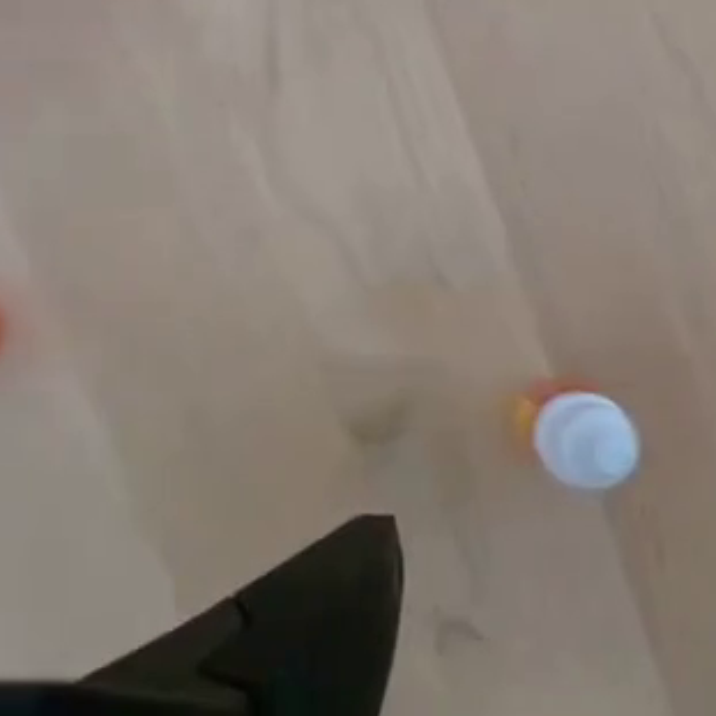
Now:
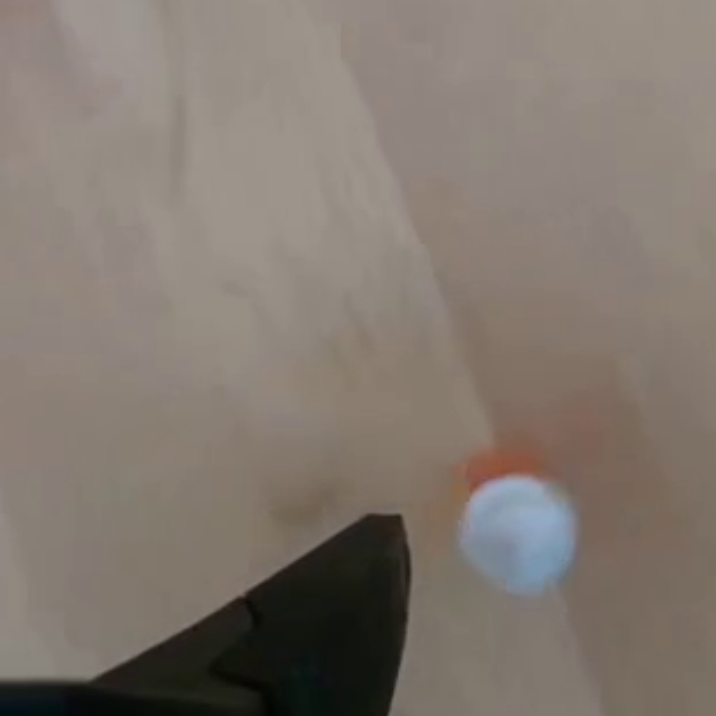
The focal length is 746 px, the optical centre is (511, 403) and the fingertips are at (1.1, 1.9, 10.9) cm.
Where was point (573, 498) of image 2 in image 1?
[631, 413]
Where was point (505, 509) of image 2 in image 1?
[576, 417]
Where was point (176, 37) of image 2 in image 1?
out of view
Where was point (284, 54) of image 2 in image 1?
[369, 4]
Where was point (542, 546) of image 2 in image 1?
[612, 448]
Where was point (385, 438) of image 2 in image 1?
[453, 364]
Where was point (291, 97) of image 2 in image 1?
[375, 46]
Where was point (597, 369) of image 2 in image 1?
[645, 306]
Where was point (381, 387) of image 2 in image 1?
[450, 319]
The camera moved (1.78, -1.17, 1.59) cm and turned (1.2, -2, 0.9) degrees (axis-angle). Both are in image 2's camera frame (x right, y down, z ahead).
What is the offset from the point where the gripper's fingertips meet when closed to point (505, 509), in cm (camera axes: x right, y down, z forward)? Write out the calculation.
In image 1: (576, 417)
Lens distortion: small
With the camera's turn undone = (576, 417) rotated by (-1.2, 2, -0.9) degrees = (603, 431)
Parallax in x = 603 - 505 = 98 px
Pixels from centre = 603 - 511 = 92 px
Depth = (focal length * move right - pixels from centre * move ahead) / parallax = (746 * 1.78 - 92 * 1.59) / 98 = (1327.88 - 146.28) / 98 = 1181.6 / 98 = 12.1 cm
Right of the camera = (x - centre x) * depth / focal length = (505 - 511) * 12.1 / 746 = -0.1 cm
Down from the camera = (y - centre y) * depth / focal length = (509 - 403) * 12.1 / 746 = 1.7 cm
Offset = (right, down, depth) - fingertips = (-0.1, 1.7, 12.1) - (1.1, 1.9, 10.9) = (-1.2, -0.2, 1.2) cm
Between the fingers? maybe
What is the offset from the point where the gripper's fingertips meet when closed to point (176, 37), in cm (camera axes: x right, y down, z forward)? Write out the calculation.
In image 1: out of view, so can't triangulate
Estimated depth ~ 13.9 cm
Right of the camera = (x - centre x) * depth / focal length = (176 - 511) * 13.9 / 746 = -6.2 cm
Down from the camera = (y - centre y) * depth / focal length = (37 - 403) * 13.9 / 746 = -6.8 cm
Offset = (right, down, depth) - fingertips = (-6.2, -6.8, 13.9) - (1.1, 1.9, 10.9) = (-7.3, -8.7, 3.0) cm
Between the fingers? no
